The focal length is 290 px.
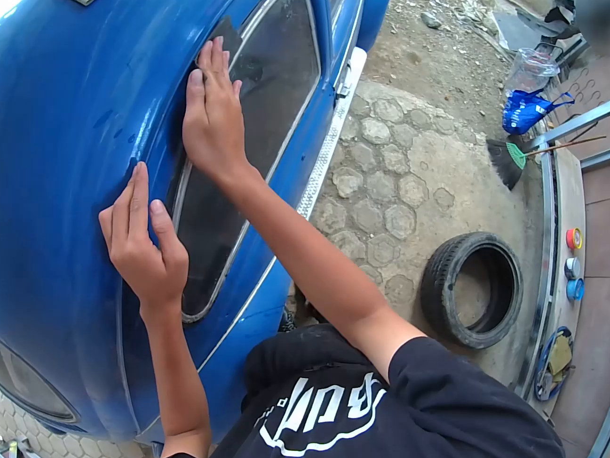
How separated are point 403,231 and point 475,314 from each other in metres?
0.710

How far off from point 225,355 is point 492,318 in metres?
1.551

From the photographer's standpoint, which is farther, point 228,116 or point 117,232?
point 228,116

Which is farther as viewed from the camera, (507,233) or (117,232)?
(507,233)

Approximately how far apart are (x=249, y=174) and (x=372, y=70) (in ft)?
6.058

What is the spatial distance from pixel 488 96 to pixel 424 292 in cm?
172.5

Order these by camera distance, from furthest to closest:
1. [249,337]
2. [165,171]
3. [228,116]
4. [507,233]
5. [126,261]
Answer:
[507,233] > [249,337] > [165,171] > [228,116] > [126,261]

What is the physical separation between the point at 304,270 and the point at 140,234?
17.5 centimetres

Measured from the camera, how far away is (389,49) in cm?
177.9

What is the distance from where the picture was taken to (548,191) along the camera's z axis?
135.8 centimetres

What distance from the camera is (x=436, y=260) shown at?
1.385m

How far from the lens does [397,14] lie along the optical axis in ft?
6.128

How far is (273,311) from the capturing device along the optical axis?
0.791 metres

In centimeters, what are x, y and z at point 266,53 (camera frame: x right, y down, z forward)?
(-5.5, -28.0, 39.6)

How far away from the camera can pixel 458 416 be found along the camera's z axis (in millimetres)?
164

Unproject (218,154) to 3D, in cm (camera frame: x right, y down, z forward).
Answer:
(-8.5, -7.6, 27.3)

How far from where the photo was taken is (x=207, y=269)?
51.6 centimetres

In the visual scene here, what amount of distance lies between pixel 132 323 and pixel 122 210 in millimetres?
165

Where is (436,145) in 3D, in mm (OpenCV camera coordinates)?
(826, -531, 1628)

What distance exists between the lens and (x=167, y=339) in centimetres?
28.2

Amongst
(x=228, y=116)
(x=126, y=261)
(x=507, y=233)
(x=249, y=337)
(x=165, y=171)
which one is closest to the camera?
(x=126, y=261)

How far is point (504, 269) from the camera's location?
1.347 m

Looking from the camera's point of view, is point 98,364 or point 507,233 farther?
point 507,233
